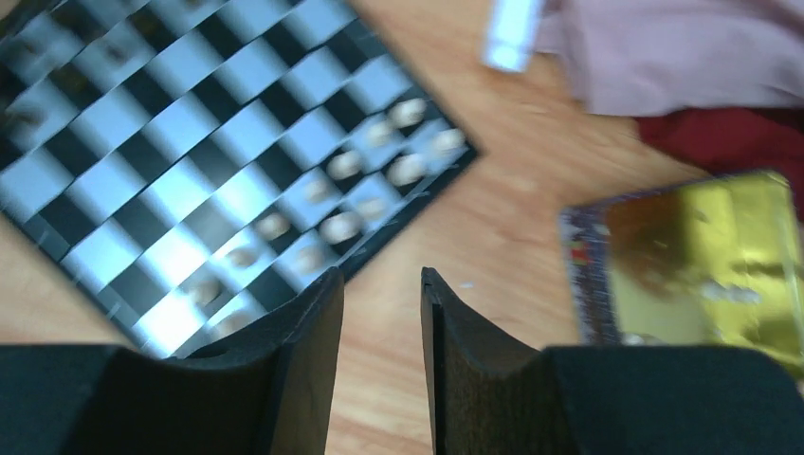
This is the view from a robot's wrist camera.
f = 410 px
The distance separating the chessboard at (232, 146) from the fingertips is 0.191 meters.
